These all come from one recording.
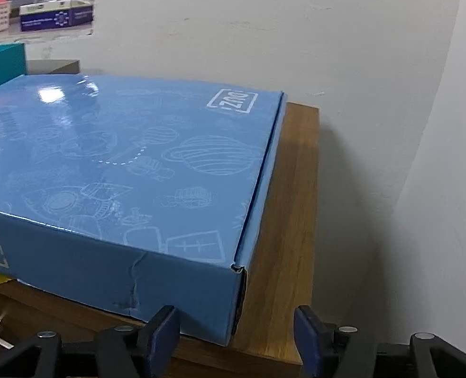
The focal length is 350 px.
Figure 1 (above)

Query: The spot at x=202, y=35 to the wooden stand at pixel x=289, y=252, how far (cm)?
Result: Around 41.0 cm, point to point.
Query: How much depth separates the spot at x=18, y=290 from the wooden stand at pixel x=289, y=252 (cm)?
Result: That's about 5.3 cm.
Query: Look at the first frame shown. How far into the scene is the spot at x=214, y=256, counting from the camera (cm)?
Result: Roughly 14.5 cm from the viewpoint.
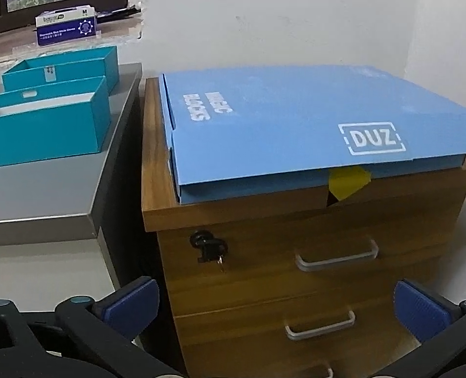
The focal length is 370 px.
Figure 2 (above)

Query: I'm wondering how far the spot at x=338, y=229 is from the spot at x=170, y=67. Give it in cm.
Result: Estimated: 48.0 cm.
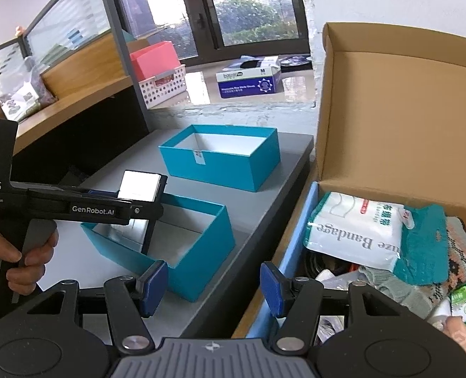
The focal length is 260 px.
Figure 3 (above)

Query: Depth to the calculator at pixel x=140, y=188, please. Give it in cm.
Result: Maybe 28.9 cm.
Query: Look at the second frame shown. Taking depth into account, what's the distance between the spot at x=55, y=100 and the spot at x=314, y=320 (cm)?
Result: It's about 43.1 cm.
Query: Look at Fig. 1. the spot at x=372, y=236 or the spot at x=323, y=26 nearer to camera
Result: Should be the spot at x=323, y=26.
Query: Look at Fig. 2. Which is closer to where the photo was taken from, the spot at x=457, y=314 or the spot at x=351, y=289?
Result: The spot at x=457, y=314, I think.
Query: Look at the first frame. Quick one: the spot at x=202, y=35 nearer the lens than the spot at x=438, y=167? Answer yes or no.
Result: No.
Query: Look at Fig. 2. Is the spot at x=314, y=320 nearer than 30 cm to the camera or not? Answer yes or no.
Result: No.
